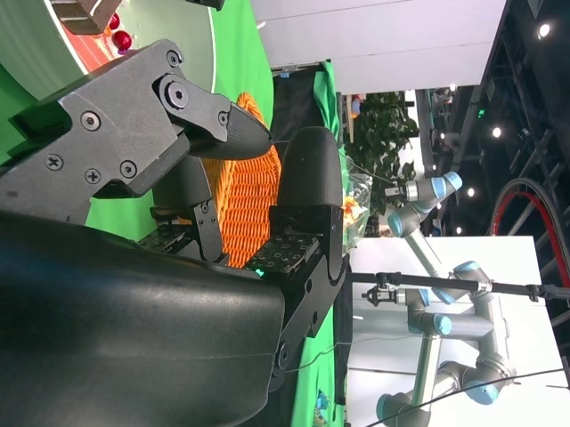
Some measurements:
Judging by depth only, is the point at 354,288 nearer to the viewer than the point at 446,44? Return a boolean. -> True
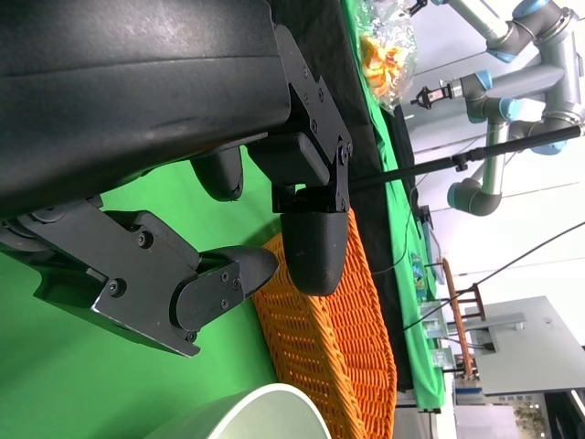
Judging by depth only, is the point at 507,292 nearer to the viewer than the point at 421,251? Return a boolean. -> False
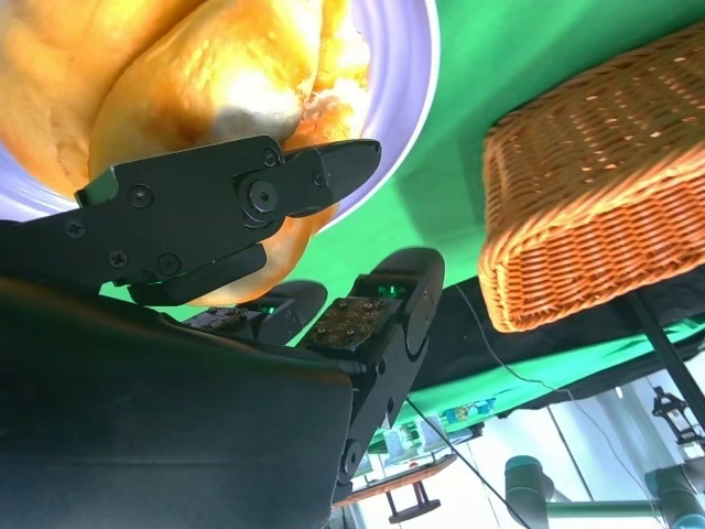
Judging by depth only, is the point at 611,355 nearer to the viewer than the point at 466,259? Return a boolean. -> False
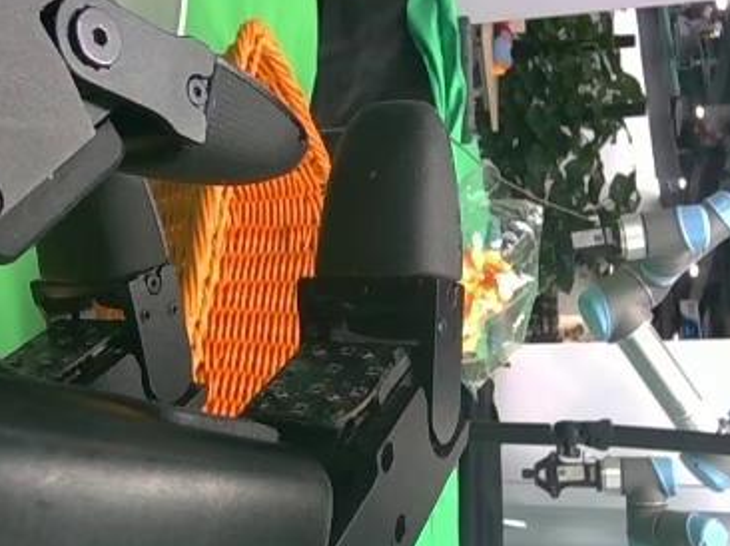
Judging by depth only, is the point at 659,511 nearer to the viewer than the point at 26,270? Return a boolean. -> False
